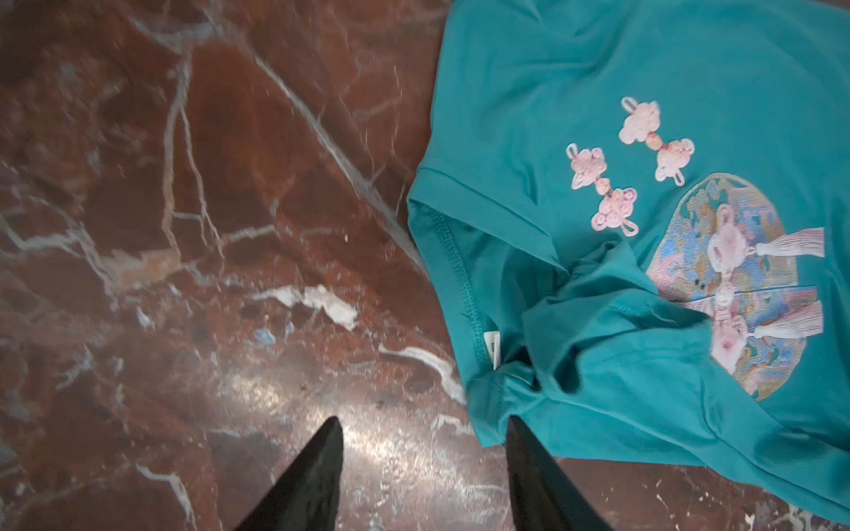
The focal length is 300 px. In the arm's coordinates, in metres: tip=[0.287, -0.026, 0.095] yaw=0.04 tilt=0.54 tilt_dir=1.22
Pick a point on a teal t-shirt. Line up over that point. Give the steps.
Teal t-shirt: pixel (674, 332)
Going straight down, the gripper lands at: (389, 362)
Gap right in the picture ≈ 0.164 m
Gap up in the picture ≈ 0.015 m
Picture right, in the arm's axes = (cos(yaw), sin(yaw)) = (cos(0.04), sin(0.04)) = (0.999, 0.040)
Picture up, in the arm's axes = (-sin(yaw), cos(yaw)) = (-0.040, 0.999)
Move = gap right × picture right + gap up × picture up = 0.164 × (0.999, 0.040) + 0.015 × (-0.040, 0.999) = (0.163, 0.022) m
Target = tip + move = (0.287, -0.026) + (0.163, 0.022) = (0.450, -0.004) m
Distance to move = √(0.163² + 0.022²) = 0.164 m
Lined up before the move (within 0.02 m)? 0.164 ≥ 0.02, so no
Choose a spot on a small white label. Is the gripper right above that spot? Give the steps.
Small white label: pixel (491, 336)
Going straight down, the gripper lands at: (389, 362)
Gap right in the picture ≈ 0.061 m
Gap up in the picture ≈ 0.013 m
Picture right, in the arm's axes = (cos(yaw), sin(yaw)) = (cos(0.04), sin(0.04)) = (0.999, 0.040)
Picture up, in the arm's axes = (-sin(yaw), cos(yaw)) = (-0.040, 0.999)
Move = gap right × picture right + gap up × picture up = 0.061 × (0.999, 0.040) + 0.013 × (-0.040, 0.999) = (0.060, 0.015) m
Target = tip + move = (0.287, -0.026) + (0.060, 0.015) = (0.347, -0.011) m
Distance to move = √(0.060² + 0.015²) = 0.062 m
Lined up (within 0.02 m)? 0.062 ≥ 0.02, so no
